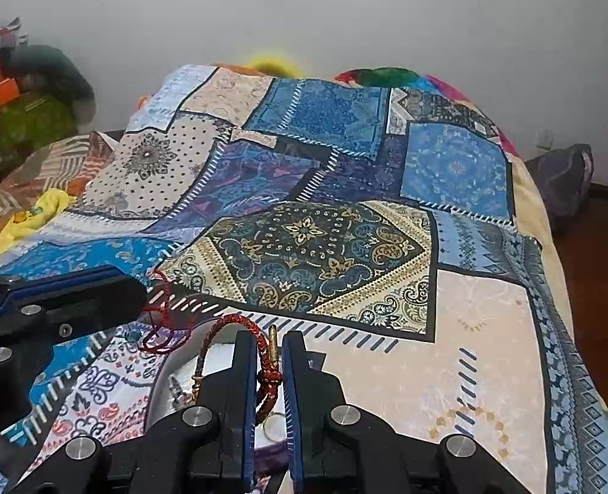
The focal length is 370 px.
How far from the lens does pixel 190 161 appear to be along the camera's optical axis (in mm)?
607

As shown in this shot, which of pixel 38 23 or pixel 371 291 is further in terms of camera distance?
pixel 38 23

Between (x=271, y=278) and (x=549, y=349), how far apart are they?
0.237 m

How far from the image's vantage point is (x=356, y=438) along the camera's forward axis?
71 millimetres

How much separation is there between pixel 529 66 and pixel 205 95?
1302 mm

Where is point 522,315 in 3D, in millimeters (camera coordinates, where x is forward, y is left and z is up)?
(263, -180, -54)

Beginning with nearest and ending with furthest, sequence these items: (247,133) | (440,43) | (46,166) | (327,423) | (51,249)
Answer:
(327,423), (51,249), (247,133), (46,166), (440,43)

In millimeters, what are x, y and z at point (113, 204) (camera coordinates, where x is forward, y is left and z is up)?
(533, 299, 68)

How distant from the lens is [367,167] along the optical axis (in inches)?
23.63

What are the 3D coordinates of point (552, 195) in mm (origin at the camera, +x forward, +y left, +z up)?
(1158, -932, 190)

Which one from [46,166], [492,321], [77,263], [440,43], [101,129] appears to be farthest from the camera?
[101,129]

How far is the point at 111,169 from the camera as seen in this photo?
0.604 meters

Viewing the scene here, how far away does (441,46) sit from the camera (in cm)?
122.1

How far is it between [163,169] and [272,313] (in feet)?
1.374

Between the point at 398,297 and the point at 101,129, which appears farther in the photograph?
the point at 101,129

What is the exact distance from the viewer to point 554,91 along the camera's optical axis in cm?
122.2

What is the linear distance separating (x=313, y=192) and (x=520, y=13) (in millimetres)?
1332

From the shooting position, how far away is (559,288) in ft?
1.412

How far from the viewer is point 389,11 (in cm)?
116.9

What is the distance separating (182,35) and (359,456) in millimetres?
1619

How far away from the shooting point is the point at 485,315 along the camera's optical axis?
0.872 feet

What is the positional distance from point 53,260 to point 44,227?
8.42 inches

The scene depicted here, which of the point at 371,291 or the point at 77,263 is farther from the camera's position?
the point at 77,263
